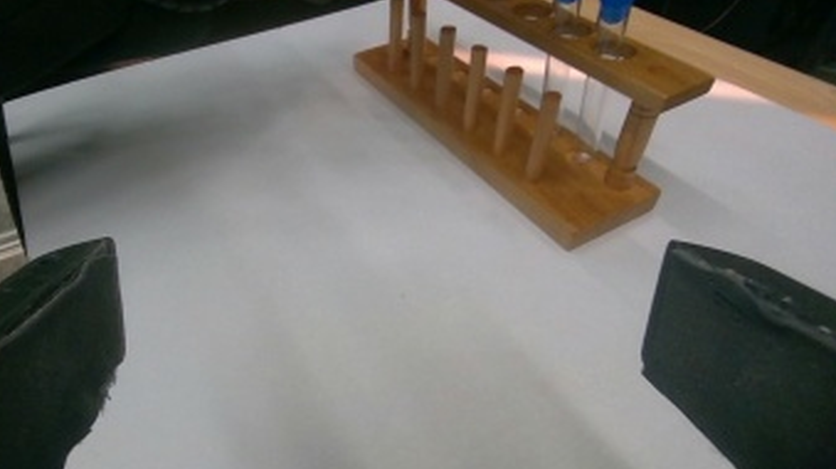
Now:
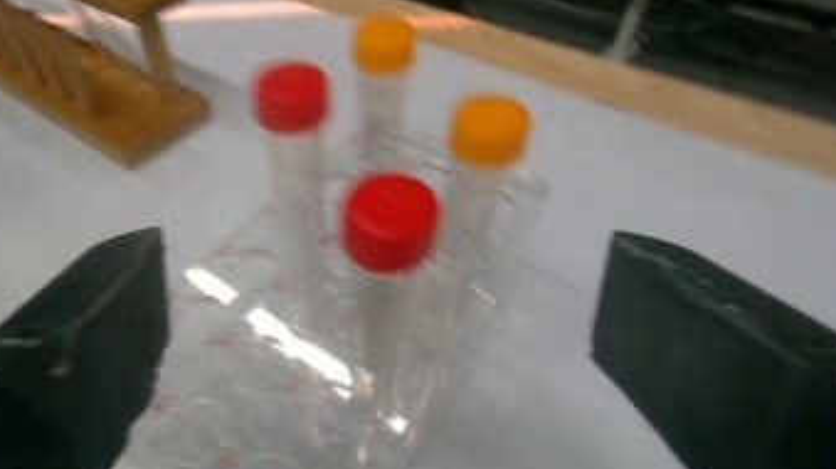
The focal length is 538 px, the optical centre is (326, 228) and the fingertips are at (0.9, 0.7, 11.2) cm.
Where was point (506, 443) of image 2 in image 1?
out of view
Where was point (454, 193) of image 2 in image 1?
out of view
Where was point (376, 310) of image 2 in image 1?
out of view
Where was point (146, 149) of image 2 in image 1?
[591, 232]
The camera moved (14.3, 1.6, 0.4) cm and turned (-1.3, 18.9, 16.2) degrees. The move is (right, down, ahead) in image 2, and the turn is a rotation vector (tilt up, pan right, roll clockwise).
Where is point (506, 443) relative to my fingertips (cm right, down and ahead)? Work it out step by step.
Same point in image 1: out of view, so can't triangulate
Depth ≈ 20.1 cm
Right of the camera = (x - centre x) * depth / focal length = (506 - 326) * 20.1 / 538 = 6.7 cm
Down from the camera = (y - centre y) * depth / focal length = (443 - 228) * 20.1 / 538 = 8.0 cm
Offset = (right, down, depth) - fingertips = (6.7, 8.0, 20.1) - (0.9, 0.7, 11.2) = (5.8, 7.3, 8.9) cm
Between the fingers? no
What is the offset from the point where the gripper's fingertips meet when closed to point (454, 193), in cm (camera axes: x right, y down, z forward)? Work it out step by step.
Same point in image 1: out of view, so can't triangulate
Depth ≈ 15.6 cm
Right of the camera = (x - centre x) * depth / focal length = (454 - 326) * 15.6 / 538 = 3.7 cm
Down from the camera = (y - centre y) * depth / focal length = (193 - 228) * 15.6 / 538 = -1.0 cm
Offset = (right, down, depth) - fingertips = (3.7, -1.0, 15.6) - (0.9, 0.7, 11.2) = (2.8, -1.7, 4.4) cm
Between the fingers? no
